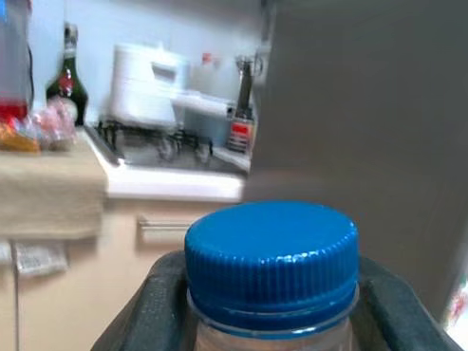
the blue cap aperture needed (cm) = 3
